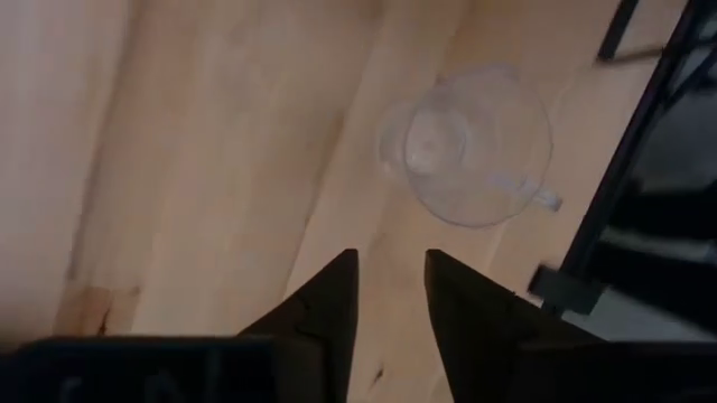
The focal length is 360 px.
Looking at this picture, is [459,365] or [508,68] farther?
[508,68]

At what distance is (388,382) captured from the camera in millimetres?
295

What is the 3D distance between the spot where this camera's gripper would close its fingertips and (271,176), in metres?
0.152

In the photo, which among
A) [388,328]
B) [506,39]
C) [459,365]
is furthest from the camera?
[388,328]

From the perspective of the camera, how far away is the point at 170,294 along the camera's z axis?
0.253 meters

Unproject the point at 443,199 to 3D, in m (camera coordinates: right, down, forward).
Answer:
(0.060, -0.004, 0.265)

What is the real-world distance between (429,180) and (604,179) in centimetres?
14.3

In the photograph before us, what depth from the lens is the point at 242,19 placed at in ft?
0.699

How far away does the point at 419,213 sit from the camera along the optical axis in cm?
26.4

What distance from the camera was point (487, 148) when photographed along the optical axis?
26.1 centimetres

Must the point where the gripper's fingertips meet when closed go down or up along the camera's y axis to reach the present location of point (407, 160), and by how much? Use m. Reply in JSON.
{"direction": "up", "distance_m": 0.050}

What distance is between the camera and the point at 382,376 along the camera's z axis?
0.293 meters

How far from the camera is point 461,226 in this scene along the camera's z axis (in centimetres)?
27.3

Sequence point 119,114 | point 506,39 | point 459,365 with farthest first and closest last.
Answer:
1. point 506,39
2. point 119,114
3. point 459,365

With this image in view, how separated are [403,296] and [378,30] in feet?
0.616

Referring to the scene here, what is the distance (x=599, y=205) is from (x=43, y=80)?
38.5cm

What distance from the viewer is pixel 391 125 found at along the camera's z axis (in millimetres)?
243

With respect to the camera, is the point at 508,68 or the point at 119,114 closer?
the point at 119,114

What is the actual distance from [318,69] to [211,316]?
186mm

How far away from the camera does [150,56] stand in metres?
0.210

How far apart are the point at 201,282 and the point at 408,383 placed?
0.183 metres

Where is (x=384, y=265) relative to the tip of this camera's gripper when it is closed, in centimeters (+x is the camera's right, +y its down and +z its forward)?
(0.7, 2.6, 16.0)

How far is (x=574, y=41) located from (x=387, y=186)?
163 mm

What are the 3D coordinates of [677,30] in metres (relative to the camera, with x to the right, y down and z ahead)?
(0.229, -0.127, 0.261)

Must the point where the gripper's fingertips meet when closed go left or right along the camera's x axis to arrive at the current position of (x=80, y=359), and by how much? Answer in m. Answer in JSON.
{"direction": "left", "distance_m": 0.037}

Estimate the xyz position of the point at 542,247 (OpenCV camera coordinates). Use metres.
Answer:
(0.146, 0.035, 0.291)

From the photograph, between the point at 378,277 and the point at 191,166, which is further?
the point at 378,277
